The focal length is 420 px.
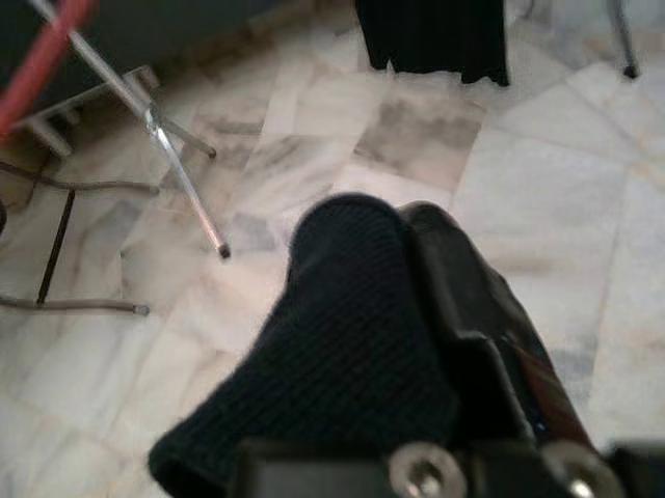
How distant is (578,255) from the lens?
790 mm

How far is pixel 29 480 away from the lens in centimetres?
87.7

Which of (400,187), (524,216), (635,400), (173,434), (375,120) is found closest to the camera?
(173,434)

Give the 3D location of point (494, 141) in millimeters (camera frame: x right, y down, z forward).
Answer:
(389, -236, 1011)

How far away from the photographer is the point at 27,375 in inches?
41.17

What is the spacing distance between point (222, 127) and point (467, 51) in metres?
0.849

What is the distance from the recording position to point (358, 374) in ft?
0.255

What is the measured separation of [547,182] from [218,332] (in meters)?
0.791

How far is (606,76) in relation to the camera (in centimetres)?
102.3

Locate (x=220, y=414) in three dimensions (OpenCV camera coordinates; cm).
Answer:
(-1.9, 3.0, 7.2)

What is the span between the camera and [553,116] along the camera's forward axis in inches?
39.33

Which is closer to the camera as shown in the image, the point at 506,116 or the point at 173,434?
the point at 173,434

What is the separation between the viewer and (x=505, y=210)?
2.924ft

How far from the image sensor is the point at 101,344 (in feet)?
3.359

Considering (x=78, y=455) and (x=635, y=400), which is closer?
(x=635, y=400)

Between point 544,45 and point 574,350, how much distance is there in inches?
34.78

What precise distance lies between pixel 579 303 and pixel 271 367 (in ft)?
2.644

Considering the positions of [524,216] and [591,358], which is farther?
[524,216]

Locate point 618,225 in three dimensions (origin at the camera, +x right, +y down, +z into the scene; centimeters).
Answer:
(54.9, -2.6, 80.1)

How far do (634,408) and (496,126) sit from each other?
678 millimetres

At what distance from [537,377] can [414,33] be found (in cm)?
103.6

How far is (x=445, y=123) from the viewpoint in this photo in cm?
109.9

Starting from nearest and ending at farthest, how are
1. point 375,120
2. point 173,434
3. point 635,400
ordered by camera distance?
1. point 173,434
2. point 635,400
3. point 375,120
